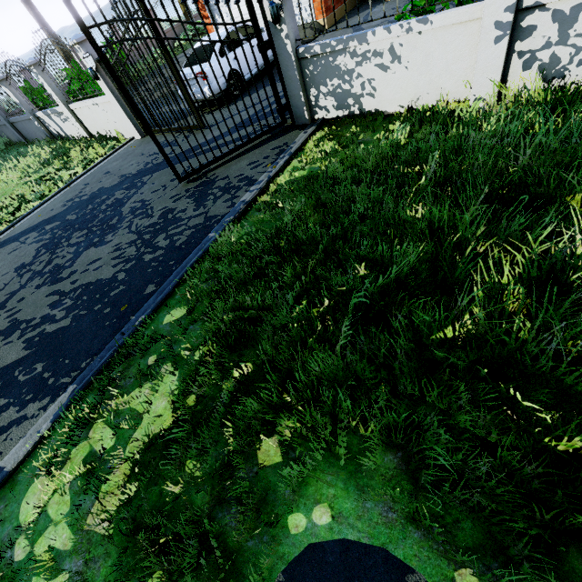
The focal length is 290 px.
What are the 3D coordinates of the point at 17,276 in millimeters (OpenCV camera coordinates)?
(-5312, -274, 5656)

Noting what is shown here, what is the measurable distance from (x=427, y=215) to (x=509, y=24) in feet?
10.2

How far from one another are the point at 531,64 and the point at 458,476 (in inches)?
208

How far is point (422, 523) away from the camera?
1742 millimetres

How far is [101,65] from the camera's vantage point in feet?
26.0

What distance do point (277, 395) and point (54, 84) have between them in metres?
13.3

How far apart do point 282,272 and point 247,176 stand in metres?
2.98

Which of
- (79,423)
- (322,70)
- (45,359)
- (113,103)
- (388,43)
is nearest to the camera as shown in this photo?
(79,423)

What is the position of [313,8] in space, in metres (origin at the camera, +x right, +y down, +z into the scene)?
(0.83, -10.57, 10.89)

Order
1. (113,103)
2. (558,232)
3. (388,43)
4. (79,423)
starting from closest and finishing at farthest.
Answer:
(558,232)
(79,423)
(388,43)
(113,103)

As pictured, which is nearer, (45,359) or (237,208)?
(45,359)

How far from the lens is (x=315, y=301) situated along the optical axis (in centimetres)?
305

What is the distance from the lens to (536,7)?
3600 mm

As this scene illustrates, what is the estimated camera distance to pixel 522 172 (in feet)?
9.82

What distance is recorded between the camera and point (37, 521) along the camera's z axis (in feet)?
8.21

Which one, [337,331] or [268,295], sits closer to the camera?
[337,331]

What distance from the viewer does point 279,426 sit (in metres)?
2.26

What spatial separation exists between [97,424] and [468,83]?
667 centimetres

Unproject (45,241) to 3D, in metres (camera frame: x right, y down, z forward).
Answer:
(-5.35, -1.08, 6.36)

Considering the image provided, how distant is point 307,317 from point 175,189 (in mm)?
4685

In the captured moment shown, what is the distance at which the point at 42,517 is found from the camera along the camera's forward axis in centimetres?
251

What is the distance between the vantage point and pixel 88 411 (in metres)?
2.97

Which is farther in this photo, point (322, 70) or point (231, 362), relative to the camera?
point (322, 70)
